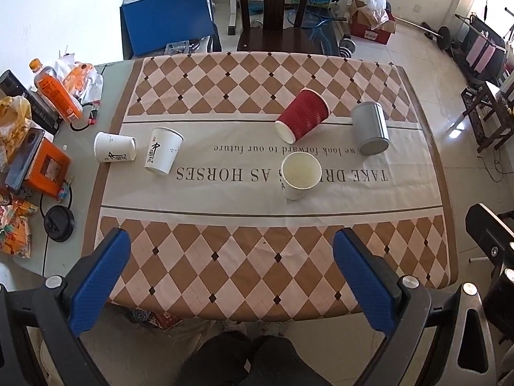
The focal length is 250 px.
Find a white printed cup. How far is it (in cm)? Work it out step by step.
Location: (163, 151)
Edge pixels: (154, 171), (170, 128)
Span in the image = sqrt((170 - 154)^2 + (171 - 128)^2) = 46 px
True span: about 9.8 cm
Depth = focal length * true span / span in the image = 250 * 9.8 / 46 = 53.3 cm
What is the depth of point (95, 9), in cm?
81.8
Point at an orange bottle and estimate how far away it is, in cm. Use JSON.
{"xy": [55, 91], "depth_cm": 52.7}
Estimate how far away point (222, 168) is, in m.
0.553
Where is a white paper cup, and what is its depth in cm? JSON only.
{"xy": [300, 175], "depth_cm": 45.7}
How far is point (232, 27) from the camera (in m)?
1.940
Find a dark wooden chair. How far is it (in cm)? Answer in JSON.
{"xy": [274, 1], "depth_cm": 117.0}
